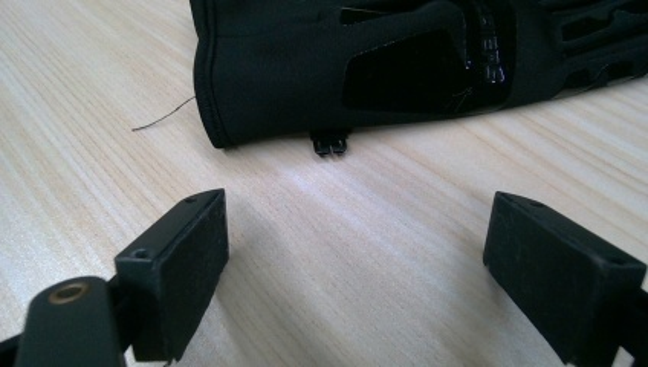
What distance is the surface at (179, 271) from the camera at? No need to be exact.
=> 0.06 m.
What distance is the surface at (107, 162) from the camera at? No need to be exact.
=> 0.12 m.
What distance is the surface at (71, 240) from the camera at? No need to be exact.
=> 0.11 m.
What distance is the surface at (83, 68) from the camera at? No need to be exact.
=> 0.14 m.
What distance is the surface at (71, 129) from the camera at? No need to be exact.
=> 0.13 m.
